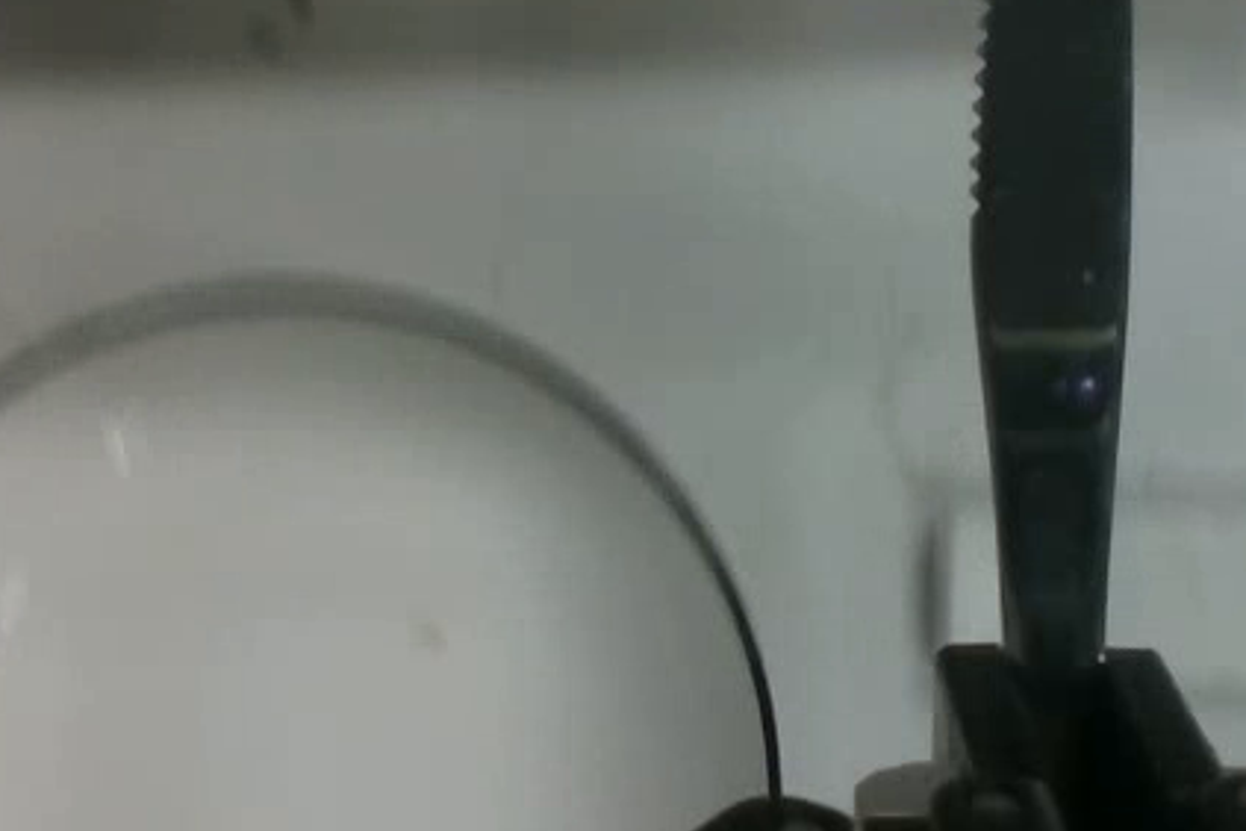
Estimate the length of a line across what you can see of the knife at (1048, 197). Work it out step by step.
Real size ~ 1.4 cm
Opposite edges: (976, 196), (1129, 199)
Apparent size = sqrt((1129 - 976)**2 + (199 - 196)**2) = 153 px
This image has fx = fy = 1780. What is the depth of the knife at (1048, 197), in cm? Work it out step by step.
Depth = focal length * real size / apparent size = 1780 * 1.4 / 153 = 16.3 cm
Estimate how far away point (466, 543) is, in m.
0.34
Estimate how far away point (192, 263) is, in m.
0.35
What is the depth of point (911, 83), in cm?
34.5
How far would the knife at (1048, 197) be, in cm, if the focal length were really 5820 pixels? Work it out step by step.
Depth = focal length * real size / apparent size = 5820 * 1.4 / 153 = 53.3 cm
